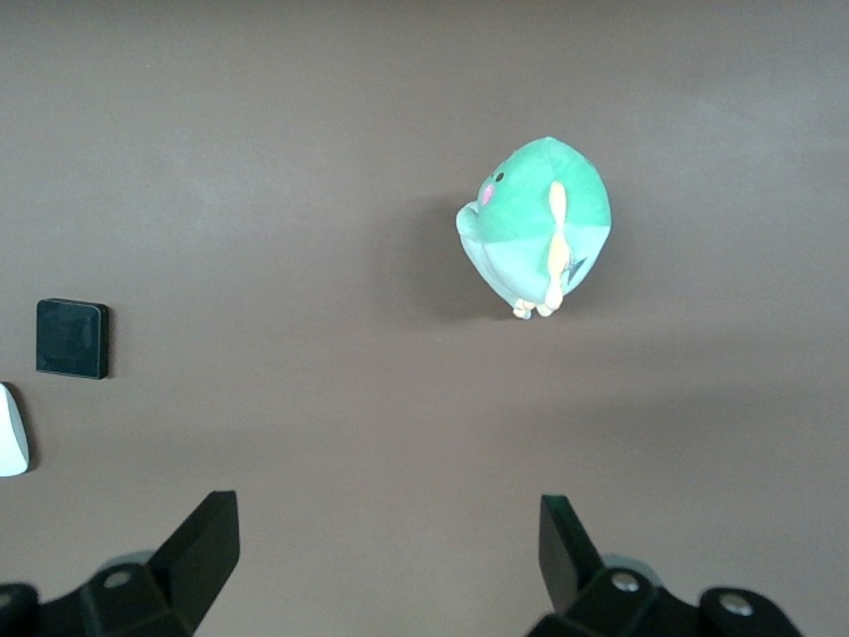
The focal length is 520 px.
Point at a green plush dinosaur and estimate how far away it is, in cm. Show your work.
Pixel: (537, 236)
Opposite edges: (490, 177), (587, 273)
Span in the image = √((587 - 490)² + (273 - 177)²) = 136 px
Physical span ≈ 10.7 cm
Depth = focal length · physical span / span in the image = 520 · 10.7 / 136 = 40.9 cm
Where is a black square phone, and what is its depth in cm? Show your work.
Pixel: (73, 336)
Opposite edges: (70, 375), (73, 301)
Span in the image = √((73 - 70)² + (375 - 301)²) = 74 px
Physical span ≈ 8.5 cm
Depth = focal length · physical span / span in the image = 520 · 8.5 / 74 = 59.7 cm
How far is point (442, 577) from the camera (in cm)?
61.2
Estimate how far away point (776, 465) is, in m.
0.581
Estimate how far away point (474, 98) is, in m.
0.533
